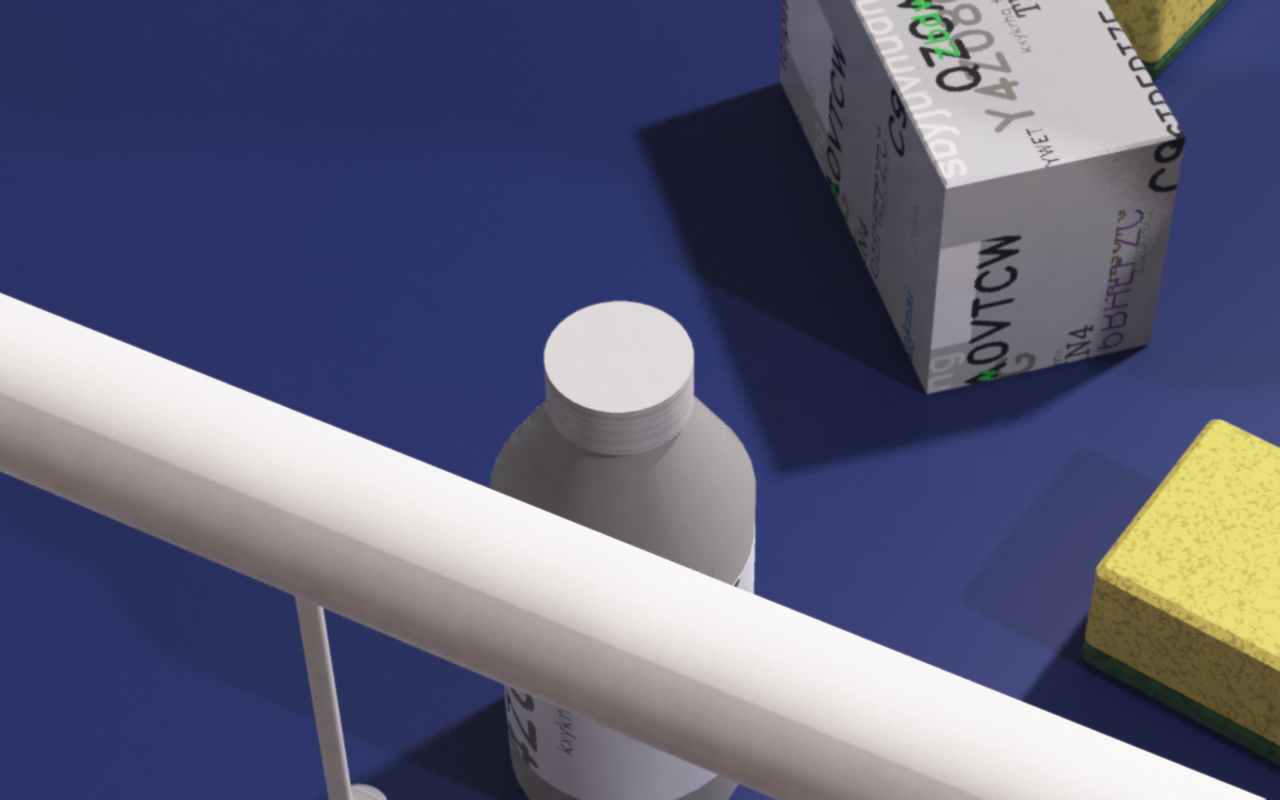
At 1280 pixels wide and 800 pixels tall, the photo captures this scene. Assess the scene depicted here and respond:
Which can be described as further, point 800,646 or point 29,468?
point 29,468

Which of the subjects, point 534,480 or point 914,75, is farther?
point 914,75

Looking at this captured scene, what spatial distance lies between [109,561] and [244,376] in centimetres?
6.7

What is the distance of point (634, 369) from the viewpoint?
0.59m

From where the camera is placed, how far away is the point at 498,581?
0.42 metres

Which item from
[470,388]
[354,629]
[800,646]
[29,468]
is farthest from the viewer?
[470,388]

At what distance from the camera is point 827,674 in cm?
40.3

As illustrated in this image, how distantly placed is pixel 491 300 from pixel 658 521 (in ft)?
0.65

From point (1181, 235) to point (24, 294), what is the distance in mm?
313

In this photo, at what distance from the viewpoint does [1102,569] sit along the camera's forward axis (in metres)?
0.68

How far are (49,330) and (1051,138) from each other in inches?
13.02

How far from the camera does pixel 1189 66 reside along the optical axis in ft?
2.76

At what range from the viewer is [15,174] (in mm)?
819

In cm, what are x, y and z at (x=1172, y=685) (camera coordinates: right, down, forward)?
(12.5, 6.7, 68.8)

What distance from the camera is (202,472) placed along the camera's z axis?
0.43 meters

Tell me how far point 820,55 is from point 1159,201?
0.11 meters

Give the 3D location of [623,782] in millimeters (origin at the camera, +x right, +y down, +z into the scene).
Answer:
(-4, 85, 653)

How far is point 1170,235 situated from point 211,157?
266 mm

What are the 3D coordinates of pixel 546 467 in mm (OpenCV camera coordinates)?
(-19, 14, 600)

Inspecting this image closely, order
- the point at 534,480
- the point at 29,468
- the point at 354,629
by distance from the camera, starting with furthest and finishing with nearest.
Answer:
the point at 354,629
the point at 534,480
the point at 29,468

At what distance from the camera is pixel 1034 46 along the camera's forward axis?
28.96 inches

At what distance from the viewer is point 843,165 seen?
0.79 metres

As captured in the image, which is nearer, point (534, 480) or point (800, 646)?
point (800, 646)
